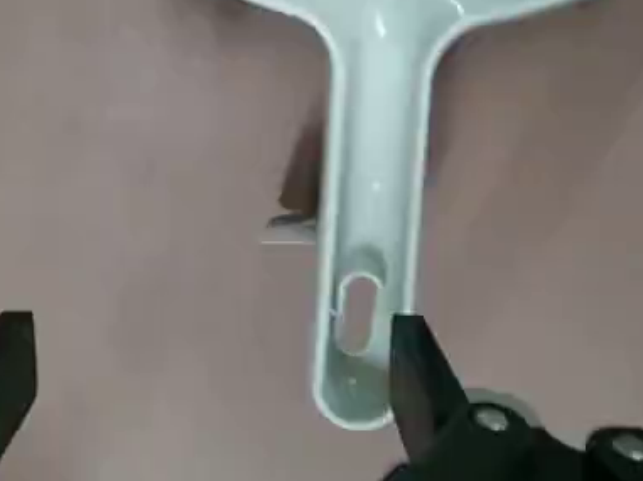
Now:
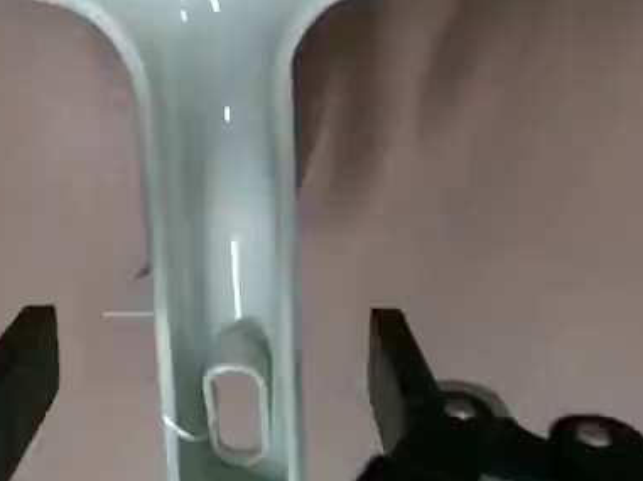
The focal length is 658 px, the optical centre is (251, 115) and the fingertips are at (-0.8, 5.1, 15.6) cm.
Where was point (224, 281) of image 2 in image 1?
[361, 214]
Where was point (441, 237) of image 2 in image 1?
[485, 211]
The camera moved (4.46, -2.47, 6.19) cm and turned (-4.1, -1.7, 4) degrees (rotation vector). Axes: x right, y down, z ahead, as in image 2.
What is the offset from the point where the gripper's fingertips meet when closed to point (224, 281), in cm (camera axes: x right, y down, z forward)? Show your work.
In image 1: (361, 214)
Lens distortion: small
Corrected for the turn = (361, 214) rotated by (4.1, 1.7, -4) degrees = (385, 158)
Disparity in x = 385 - 224 = 161 px
Pixels from centre = 385 - 251 = 134 px
Depth = (focal length * move right - pixels from centre * move ahead) / disparity = (658 * 4.46 - 134 * 6.19) / 161 = (2934.68 - 829.46) / 161 = 2105.22 / 161 = 13.1 cm
Right of the camera = (x - centre x) * depth / focal length = (224 - 251) * 13.1 / 658 = -0.5 cm
Down from the camera = (y - centre y) * depth / focal length = (281 - 115) * 13.1 / 658 = 3.3 cm
Offset = (right, down, depth) - fingertips = (-0.5, 3.3, 13.1) - (-0.8, 5.1, 15.6) = (0.3, -1.8, -2.5) cm
Between the fingers? no
